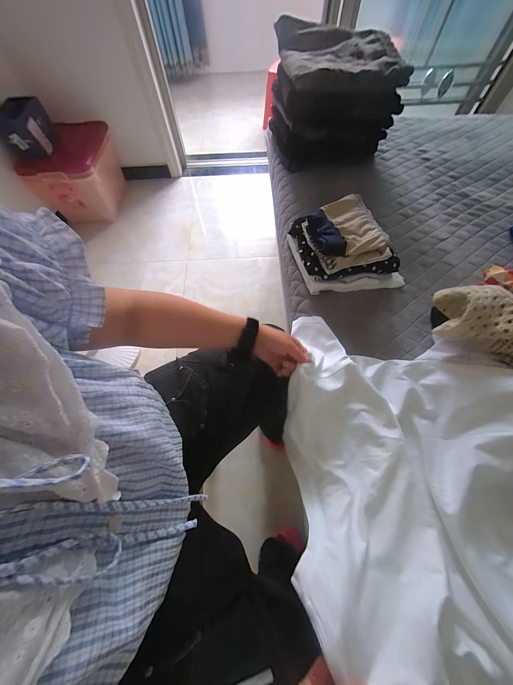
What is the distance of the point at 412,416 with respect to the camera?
1.485 feet

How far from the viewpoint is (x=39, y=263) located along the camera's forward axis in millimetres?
171

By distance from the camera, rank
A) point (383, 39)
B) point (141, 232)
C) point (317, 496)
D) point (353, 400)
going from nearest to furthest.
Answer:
point (317, 496) → point (353, 400) → point (383, 39) → point (141, 232)

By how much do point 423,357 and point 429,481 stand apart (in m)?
0.246

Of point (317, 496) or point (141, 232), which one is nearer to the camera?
point (317, 496)

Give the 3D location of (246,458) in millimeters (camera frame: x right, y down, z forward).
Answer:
(-38, 454, 912)

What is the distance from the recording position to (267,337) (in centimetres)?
40.1

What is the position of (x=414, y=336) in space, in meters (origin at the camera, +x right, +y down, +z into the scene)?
(0.374, -0.014, 0.552)

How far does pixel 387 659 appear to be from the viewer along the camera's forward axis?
0.269m

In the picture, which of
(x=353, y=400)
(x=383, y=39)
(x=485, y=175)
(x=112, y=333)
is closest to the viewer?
(x=112, y=333)

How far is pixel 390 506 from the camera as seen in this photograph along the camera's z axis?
371 millimetres

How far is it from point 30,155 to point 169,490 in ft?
6.036

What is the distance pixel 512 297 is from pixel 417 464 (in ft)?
1.190

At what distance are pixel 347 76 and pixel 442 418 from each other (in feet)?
2.876

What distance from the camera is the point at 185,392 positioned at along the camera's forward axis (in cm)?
41.7

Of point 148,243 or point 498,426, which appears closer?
point 498,426

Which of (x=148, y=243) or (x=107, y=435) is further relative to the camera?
(x=148, y=243)

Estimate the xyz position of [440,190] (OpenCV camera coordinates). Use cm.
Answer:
(61.8, -51.1, 78.4)

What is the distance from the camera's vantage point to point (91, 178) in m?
1.229

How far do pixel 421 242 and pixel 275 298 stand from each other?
0.645 m

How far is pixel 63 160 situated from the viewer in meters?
1.291

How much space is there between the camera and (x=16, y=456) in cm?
14.0

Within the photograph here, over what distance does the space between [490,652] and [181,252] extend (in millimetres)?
1605
